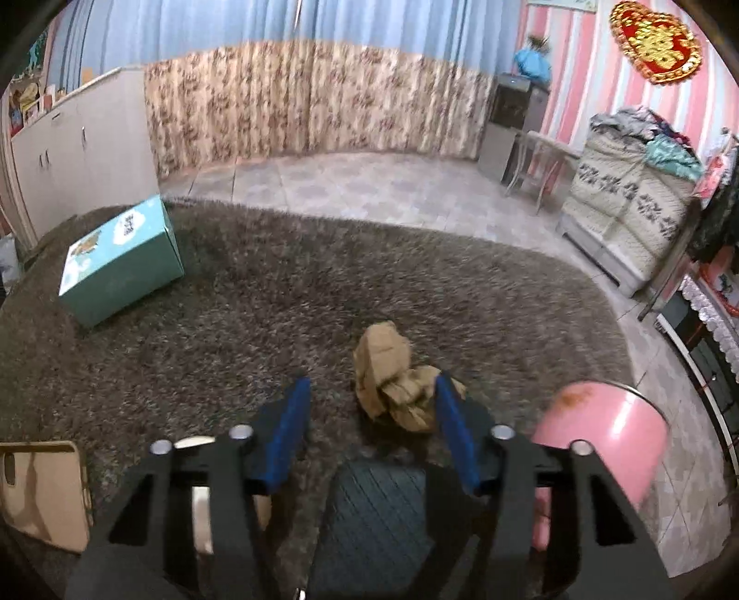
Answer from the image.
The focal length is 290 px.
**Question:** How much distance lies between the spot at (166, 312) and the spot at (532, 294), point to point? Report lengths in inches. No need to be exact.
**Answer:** 11

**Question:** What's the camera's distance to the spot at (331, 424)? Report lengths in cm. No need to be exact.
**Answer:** 14

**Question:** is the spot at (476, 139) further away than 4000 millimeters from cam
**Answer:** No.

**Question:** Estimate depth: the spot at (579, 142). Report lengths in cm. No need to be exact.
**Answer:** 155

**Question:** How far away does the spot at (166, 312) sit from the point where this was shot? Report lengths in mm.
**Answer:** 172

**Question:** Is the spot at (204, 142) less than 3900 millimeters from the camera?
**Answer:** Yes.

